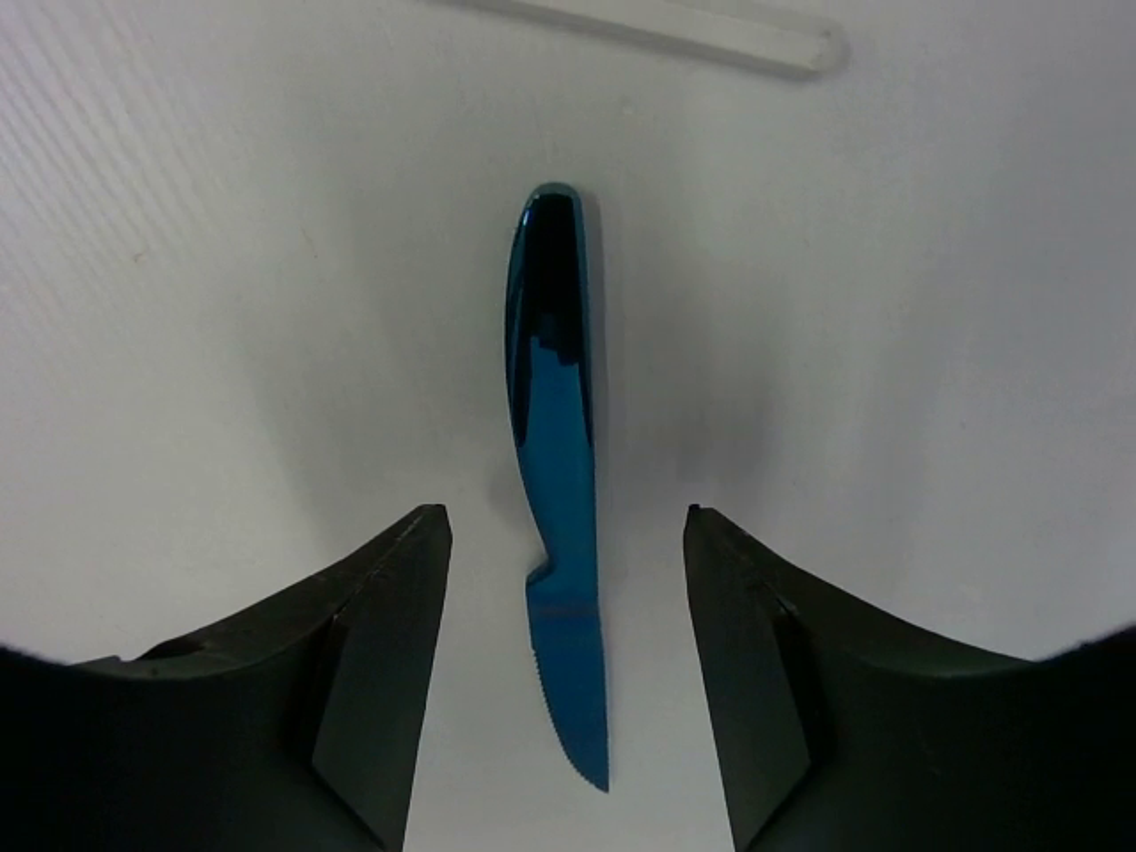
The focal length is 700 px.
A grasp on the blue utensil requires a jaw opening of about 0.015 m.
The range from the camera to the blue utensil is 0.127 m.
